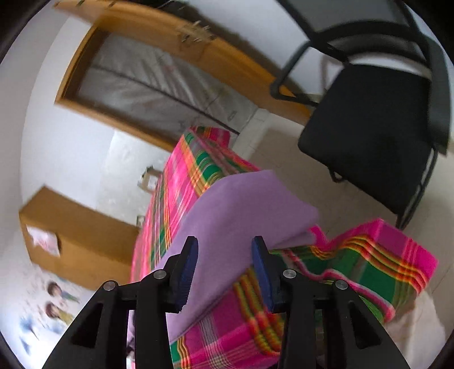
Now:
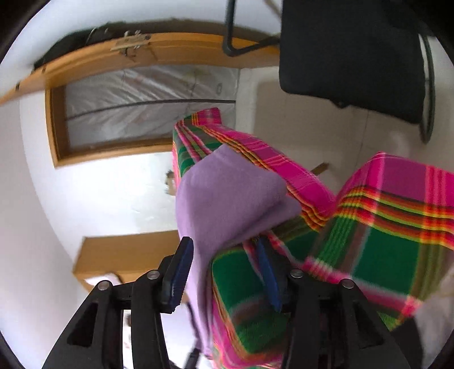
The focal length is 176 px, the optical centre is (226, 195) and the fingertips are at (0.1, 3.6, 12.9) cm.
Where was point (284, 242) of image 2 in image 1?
[301, 259]
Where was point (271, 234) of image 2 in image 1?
[289, 251]
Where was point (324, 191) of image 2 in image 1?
[324, 235]
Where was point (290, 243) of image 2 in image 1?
[305, 261]
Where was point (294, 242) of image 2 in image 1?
[308, 261]
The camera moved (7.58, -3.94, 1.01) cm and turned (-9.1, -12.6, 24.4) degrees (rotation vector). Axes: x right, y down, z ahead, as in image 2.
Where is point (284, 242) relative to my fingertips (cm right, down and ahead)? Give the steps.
In image 1: (301, 259)
Lens distortion: too large to triangulate
Depth by eye ≈ 12.9 cm
Right of the camera ≈ 4.5 cm
Down from the camera ≈ 3.7 cm
Offset = (right, down, depth) − fingertips = (4.5, 3.7, 12.9) − (0.1, 3.6, 12.9) = (4.4, 0.1, 0.0) cm
Between the fingers? maybe
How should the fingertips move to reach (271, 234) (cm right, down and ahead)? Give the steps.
In image 1: (289, 251)
Lens distortion: too large to triangulate
Depth by eye ≈ 13.9 cm
Right of the camera ≈ 3.7 cm
Down from the camera ≈ 3.3 cm
Offset = (right, down, depth) − fingertips = (3.7, 3.3, 13.9) − (0.1, 3.6, 12.9) = (3.6, -0.3, 1.0) cm
Between the fingers? maybe
